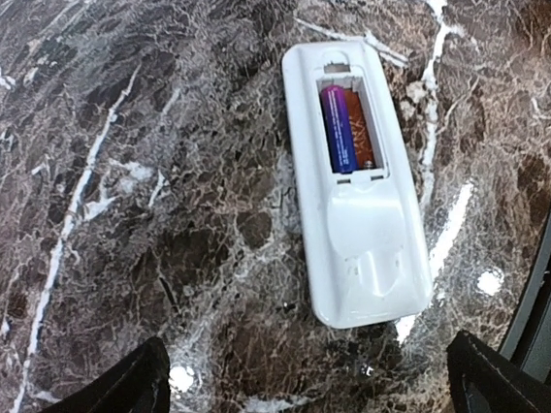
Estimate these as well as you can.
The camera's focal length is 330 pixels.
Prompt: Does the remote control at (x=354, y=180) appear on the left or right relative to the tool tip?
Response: Right

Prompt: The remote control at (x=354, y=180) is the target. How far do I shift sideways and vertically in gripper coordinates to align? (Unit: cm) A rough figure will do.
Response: 2 centimetres right, 4 centimetres up

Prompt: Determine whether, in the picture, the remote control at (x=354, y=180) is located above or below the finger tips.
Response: Above

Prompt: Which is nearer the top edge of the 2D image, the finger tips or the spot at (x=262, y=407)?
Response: The finger tips

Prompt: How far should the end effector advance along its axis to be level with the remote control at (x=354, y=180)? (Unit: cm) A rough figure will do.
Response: 6 centimetres

